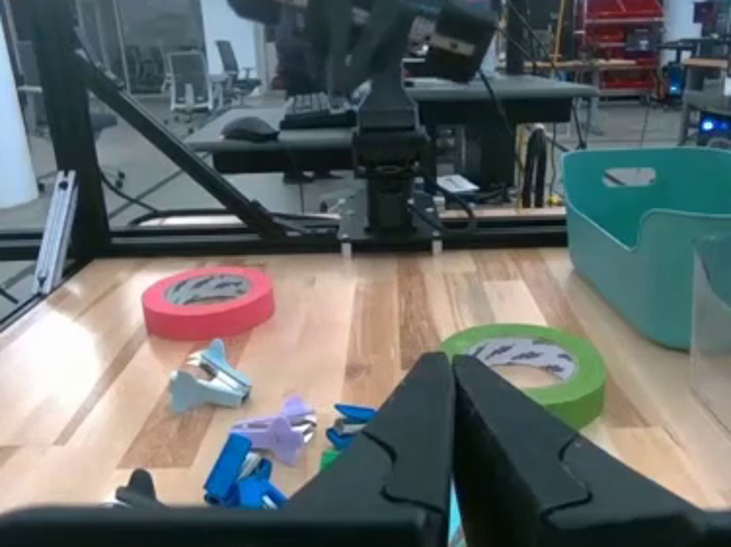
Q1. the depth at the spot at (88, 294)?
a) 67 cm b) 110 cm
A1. a)

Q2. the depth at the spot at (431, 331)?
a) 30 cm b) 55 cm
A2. b)

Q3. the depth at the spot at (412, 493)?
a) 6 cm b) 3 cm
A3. a)

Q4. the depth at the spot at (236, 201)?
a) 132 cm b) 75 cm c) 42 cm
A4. b)

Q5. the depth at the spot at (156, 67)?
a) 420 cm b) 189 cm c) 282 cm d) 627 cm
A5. a)

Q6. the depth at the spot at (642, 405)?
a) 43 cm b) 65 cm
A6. a)

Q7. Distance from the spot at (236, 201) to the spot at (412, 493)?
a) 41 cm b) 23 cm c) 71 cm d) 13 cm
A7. c)

